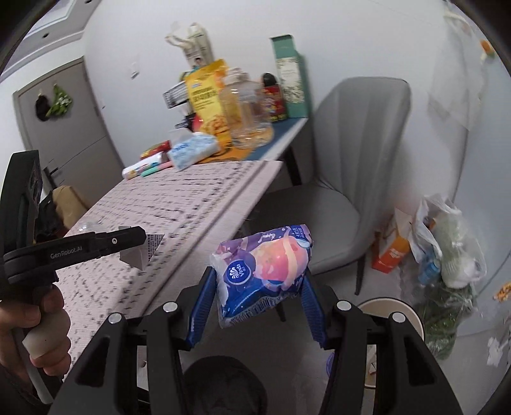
**Question:** the soft tissue packet at (259,270) broader than 1 inch
Return JSON.
**Answer:** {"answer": true}

**Question:** Let me know the depth of the soft tissue packet at (259,270). Give it in inches. Return JSON.
**Answer:** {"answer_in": 4.1}

